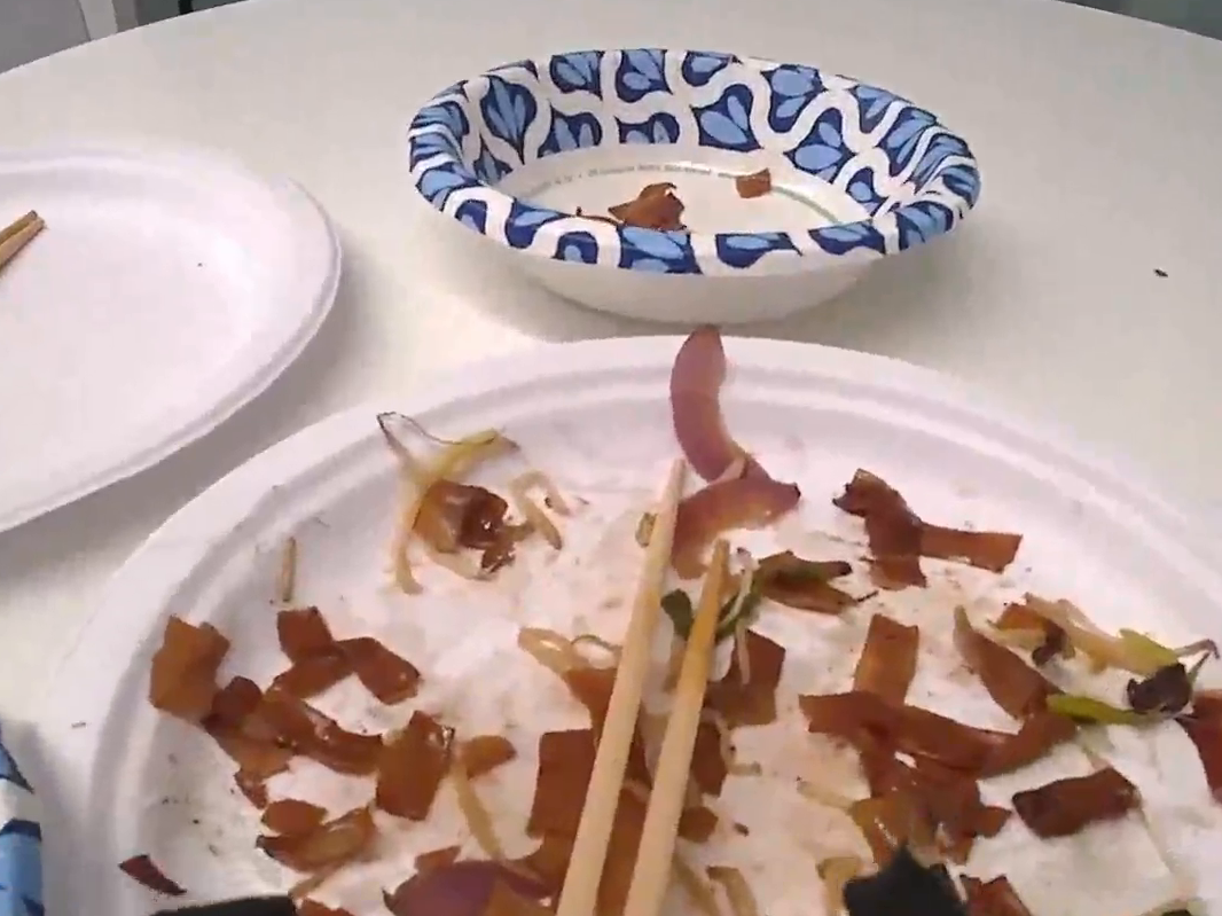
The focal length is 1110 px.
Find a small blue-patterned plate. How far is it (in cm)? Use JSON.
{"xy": [800, 173], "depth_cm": 40.7}
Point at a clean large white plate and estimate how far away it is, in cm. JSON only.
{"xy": [178, 275], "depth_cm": 36.4}
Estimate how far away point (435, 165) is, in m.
0.325
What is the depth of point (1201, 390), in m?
0.321
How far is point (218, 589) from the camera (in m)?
0.227
